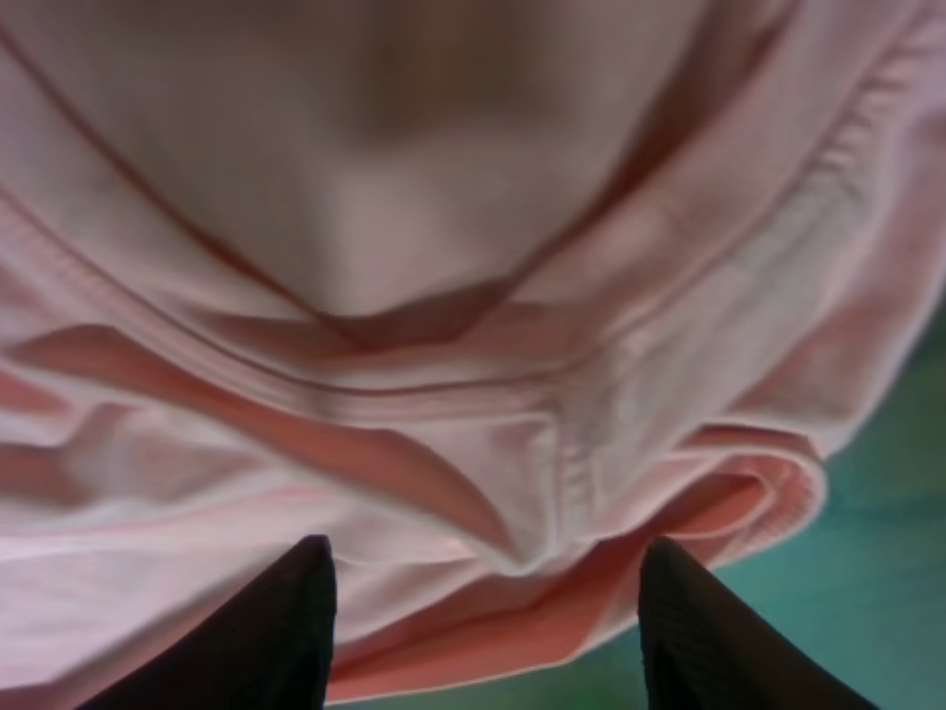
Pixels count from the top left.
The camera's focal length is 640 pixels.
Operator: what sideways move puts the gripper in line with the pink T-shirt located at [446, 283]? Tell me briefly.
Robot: 0.7 cm to the left, roughly.
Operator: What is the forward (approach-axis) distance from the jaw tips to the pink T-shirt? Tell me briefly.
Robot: About 2.9 cm.
